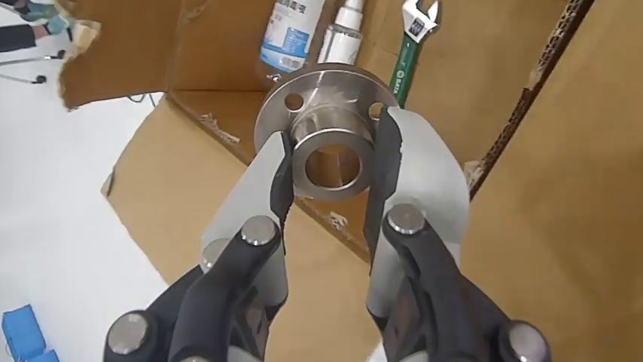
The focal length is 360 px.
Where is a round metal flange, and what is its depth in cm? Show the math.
Pixel: (321, 105)
Edge pixels: (298, 195), (343, 64)
Size in pixels = √((343 - 298)² + (195 - 64)²) = 139 px
True size ≈ 4.9 cm
Distance from the camera = focal length · true size / size in pixels = 360 · 4.9 / 139 = 12.7 cm
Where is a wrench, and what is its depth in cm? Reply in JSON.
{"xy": [418, 26], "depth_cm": 35.7}
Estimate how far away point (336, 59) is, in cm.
38.9
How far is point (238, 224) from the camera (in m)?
0.091
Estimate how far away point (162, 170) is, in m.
0.335
